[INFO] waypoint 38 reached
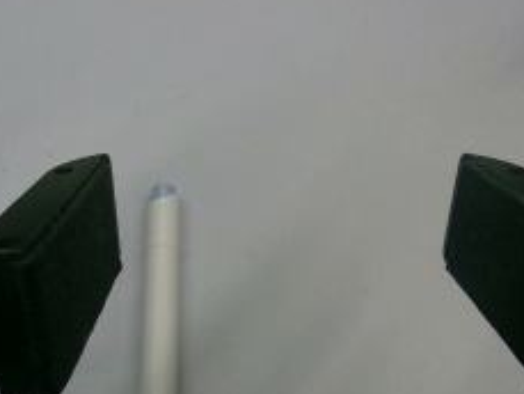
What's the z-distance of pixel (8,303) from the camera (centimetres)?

7.1

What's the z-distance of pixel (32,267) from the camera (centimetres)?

7.0

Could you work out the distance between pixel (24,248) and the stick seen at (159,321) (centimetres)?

12.2

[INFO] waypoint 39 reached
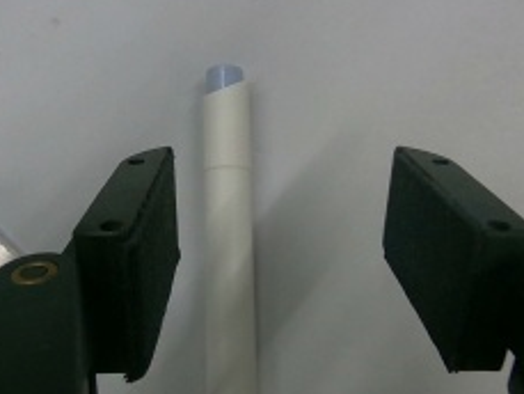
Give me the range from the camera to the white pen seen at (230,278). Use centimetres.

13.0

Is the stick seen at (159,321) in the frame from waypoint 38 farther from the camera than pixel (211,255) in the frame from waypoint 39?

yes

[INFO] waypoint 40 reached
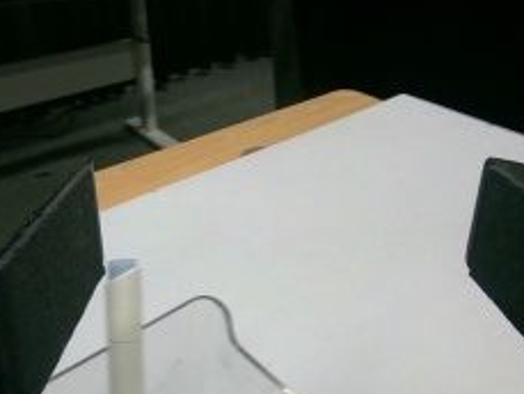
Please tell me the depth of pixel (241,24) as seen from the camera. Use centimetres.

276.4

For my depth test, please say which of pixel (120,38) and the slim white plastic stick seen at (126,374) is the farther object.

pixel (120,38)

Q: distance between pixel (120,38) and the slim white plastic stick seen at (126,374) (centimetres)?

209.9

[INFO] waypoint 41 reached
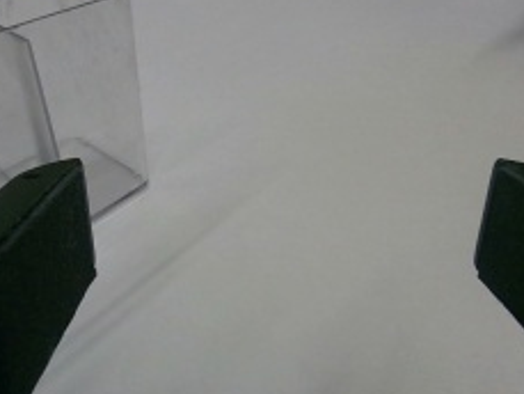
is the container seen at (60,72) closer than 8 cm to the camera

no

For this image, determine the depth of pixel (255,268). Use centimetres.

19.4

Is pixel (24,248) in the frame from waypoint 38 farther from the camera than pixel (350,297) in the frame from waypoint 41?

no

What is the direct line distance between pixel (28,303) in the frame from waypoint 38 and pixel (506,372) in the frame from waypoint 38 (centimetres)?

18.8

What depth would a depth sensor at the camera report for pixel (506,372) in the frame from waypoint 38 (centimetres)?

19.6

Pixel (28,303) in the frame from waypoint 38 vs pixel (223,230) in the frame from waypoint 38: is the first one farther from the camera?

no

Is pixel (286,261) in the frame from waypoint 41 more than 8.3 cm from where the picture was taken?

yes

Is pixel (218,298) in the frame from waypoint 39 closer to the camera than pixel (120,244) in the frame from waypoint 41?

yes

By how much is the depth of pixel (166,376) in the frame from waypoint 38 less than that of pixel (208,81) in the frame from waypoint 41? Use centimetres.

13.7

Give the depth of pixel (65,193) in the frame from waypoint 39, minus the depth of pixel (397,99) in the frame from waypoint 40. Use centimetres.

-53.9

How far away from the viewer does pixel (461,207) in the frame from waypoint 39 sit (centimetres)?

8.1

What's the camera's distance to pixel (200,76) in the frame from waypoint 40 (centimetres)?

275.3

